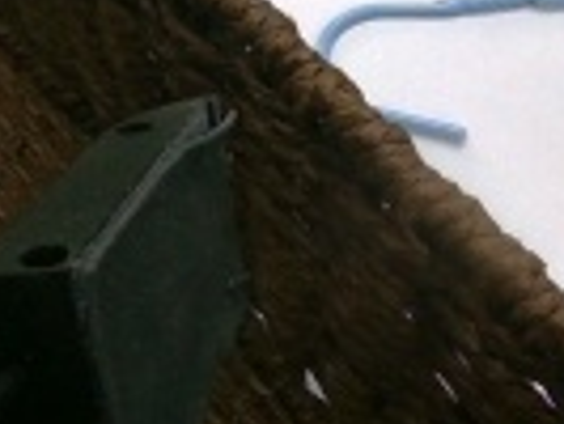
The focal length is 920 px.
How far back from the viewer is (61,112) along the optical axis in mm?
277

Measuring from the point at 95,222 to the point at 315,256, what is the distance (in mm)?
89

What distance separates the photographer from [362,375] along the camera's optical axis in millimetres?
187

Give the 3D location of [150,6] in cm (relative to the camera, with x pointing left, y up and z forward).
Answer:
(2.2, 3.6, 17.2)

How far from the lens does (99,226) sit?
8.4cm

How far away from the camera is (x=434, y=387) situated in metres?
0.158

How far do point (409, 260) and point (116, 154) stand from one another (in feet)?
0.176

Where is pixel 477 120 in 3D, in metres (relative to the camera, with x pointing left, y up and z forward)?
(-0.062, 0.029, 0.288)

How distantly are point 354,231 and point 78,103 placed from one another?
0.134 metres

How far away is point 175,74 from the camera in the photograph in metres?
0.181

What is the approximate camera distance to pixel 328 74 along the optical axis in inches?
5.45

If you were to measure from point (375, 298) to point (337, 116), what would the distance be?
3.8 centimetres

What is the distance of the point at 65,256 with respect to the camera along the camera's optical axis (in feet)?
0.269

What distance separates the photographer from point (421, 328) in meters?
0.149

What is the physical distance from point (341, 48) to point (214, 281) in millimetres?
205

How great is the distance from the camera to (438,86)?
295 millimetres

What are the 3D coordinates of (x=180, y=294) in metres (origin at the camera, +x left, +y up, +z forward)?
(0.010, -0.009, 0.099)

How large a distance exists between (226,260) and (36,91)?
0.186 metres
